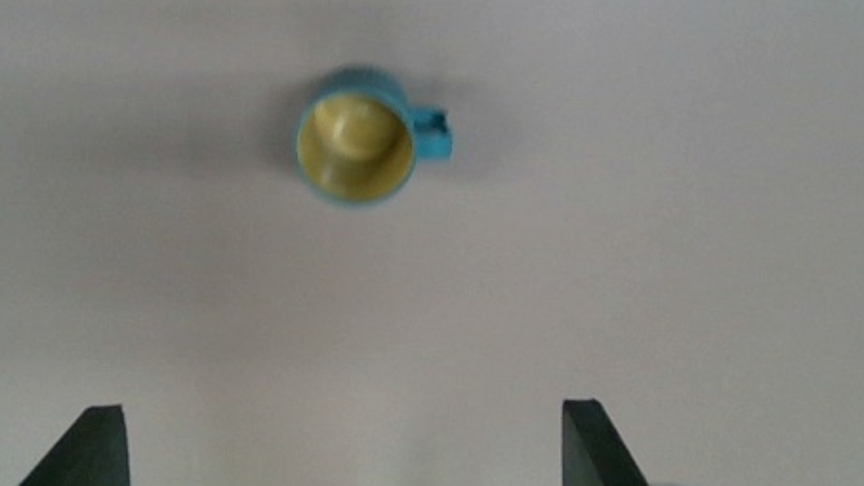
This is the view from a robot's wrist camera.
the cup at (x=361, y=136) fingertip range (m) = 0.406
